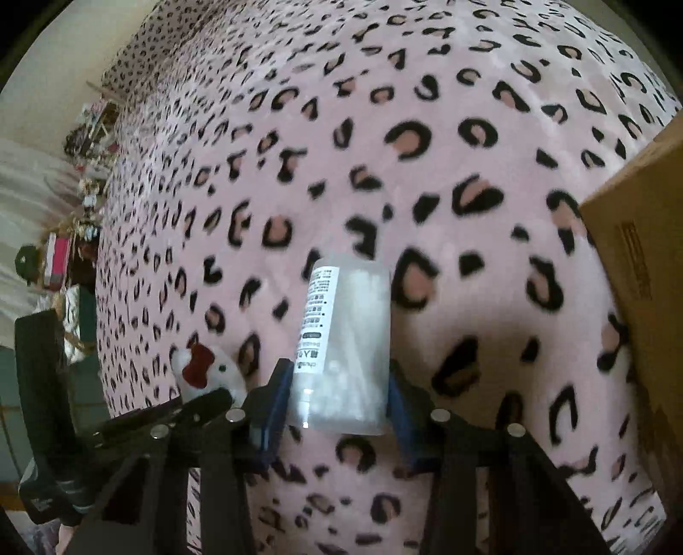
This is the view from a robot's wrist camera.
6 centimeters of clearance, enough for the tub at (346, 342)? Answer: yes
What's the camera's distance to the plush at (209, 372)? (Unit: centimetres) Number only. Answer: 14.9
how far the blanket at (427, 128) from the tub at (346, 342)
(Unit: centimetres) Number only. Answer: 15.8
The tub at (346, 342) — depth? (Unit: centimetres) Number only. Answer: 11.2
